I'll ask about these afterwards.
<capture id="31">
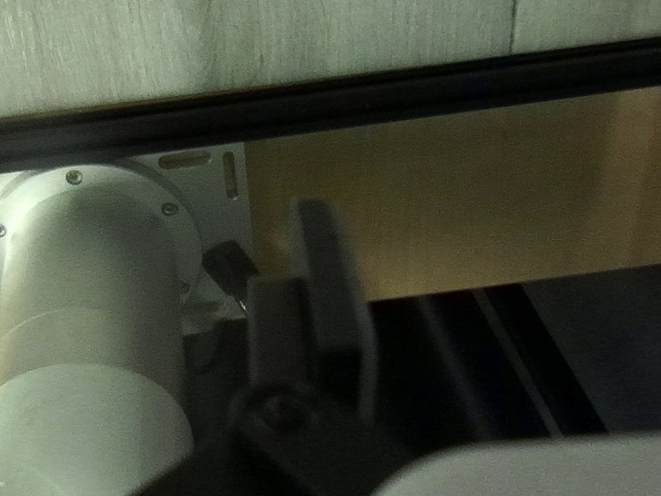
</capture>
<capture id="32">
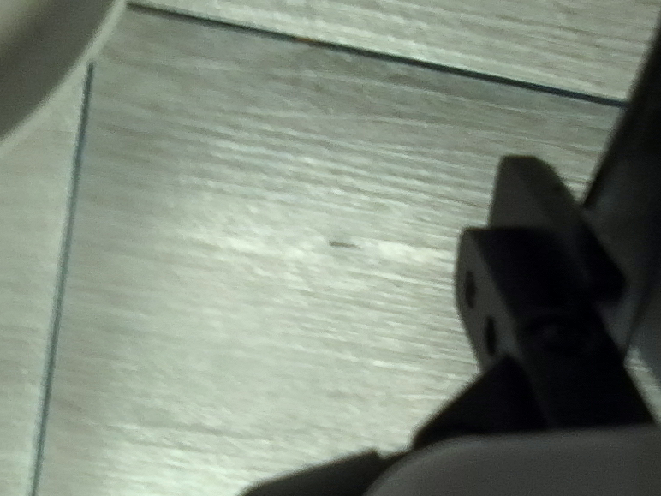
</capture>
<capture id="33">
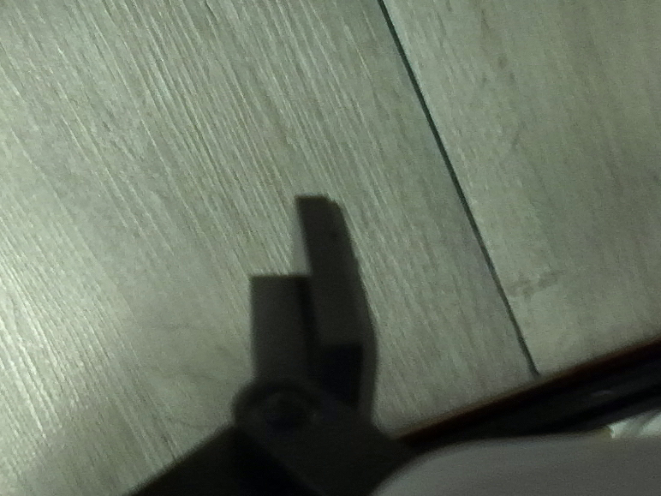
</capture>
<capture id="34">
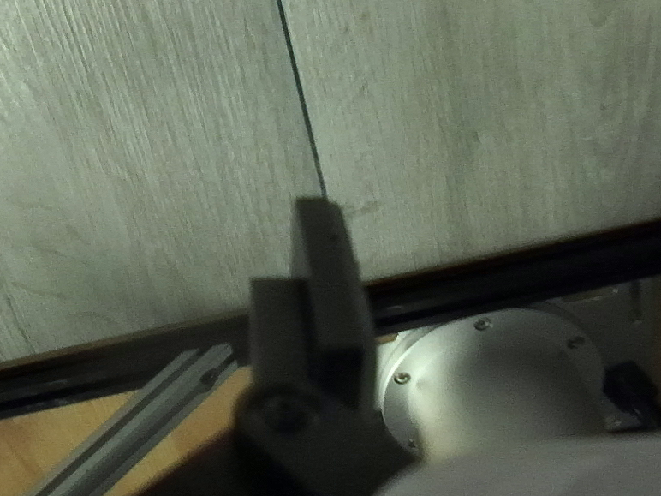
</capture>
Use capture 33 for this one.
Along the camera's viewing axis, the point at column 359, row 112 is 392 mm out.
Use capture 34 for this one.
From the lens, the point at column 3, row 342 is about 498 mm away.
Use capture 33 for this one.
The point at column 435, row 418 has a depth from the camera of 455 mm.
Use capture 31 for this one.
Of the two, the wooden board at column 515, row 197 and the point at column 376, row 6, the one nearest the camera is the point at column 376, row 6.
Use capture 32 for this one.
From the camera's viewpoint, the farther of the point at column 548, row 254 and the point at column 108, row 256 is the point at column 108, row 256.
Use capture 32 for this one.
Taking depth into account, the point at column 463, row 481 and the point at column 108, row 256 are 227 mm apart.
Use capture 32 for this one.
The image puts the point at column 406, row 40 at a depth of 263 mm.
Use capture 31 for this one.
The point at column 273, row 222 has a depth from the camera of 537 mm.
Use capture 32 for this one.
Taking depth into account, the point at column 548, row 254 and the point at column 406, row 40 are 142 mm apart.
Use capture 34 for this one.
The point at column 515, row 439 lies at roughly 454 mm from the camera.
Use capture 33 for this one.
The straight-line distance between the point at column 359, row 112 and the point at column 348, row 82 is 14 mm.
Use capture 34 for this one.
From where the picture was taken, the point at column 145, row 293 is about 489 mm away.
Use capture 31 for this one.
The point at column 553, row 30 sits 501 mm from the camera.
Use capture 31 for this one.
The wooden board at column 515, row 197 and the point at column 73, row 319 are 280 mm apart.
